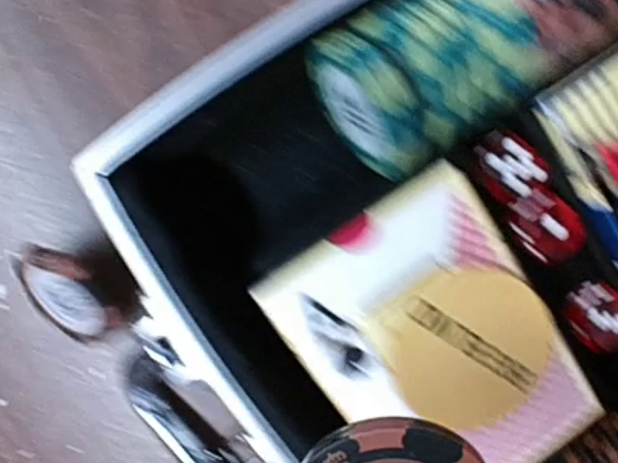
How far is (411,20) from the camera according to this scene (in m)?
0.119

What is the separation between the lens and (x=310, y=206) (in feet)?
0.499

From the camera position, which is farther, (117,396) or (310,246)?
(117,396)

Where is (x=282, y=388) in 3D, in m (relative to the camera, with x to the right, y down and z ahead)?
(-0.008, 0.042, 0.137)

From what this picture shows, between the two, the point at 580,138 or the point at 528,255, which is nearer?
the point at 580,138

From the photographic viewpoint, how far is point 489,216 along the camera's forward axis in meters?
0.148

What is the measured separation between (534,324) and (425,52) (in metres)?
0.078

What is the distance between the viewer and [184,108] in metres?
0.132

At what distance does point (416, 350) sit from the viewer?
0.441 feet

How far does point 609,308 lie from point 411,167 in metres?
0.077

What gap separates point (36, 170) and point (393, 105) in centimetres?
12.7

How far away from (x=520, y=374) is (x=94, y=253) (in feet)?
0.460

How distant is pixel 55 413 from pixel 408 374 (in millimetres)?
131

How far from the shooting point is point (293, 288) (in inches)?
5.51

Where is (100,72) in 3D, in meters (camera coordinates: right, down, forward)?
(-0.073, -0.053, 0.165)

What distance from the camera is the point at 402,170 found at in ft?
0.438

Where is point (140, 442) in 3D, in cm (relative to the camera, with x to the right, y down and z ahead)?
(-6.2, 7.5, 17.1)

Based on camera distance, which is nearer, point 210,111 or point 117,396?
point 210,111

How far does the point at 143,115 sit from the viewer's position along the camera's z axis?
13.2cm

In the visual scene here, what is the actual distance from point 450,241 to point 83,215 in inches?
4.72

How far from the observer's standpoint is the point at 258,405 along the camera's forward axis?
134 mm
